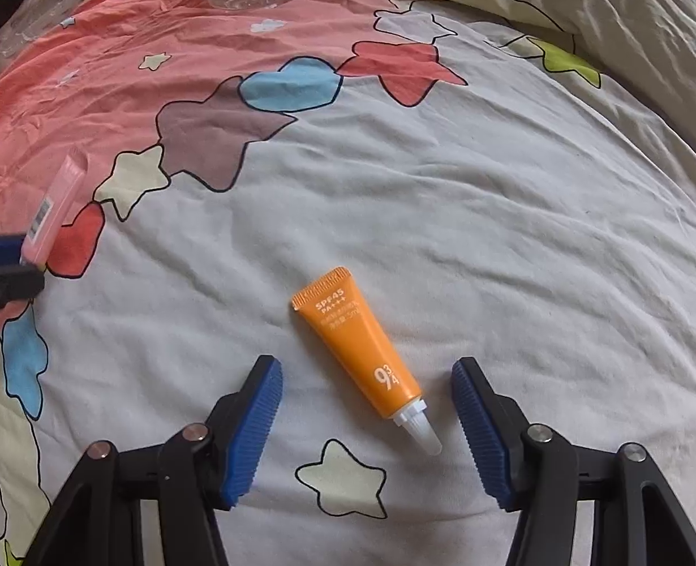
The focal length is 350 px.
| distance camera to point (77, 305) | 13.2 centimetres |
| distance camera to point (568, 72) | 18.4 centimetres |
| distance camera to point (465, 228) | 14.0 centimetres |
